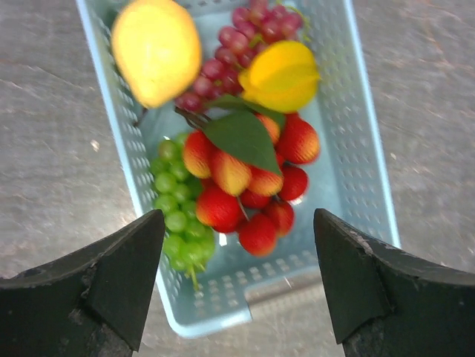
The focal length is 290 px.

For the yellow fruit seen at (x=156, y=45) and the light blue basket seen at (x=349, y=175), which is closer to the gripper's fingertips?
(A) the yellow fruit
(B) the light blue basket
(A)

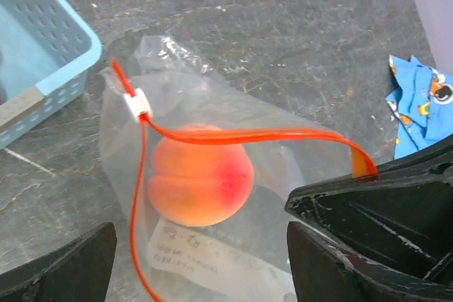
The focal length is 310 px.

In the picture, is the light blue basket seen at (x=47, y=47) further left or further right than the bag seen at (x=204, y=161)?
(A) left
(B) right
(A)

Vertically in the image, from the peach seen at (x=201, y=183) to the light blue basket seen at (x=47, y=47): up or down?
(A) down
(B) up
(B)

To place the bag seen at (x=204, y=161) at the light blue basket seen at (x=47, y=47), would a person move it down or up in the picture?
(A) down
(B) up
(B)

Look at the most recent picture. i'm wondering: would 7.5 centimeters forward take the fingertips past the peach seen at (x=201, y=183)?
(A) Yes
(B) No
(A)

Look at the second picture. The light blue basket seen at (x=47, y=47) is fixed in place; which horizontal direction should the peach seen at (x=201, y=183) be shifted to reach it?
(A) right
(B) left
(B)

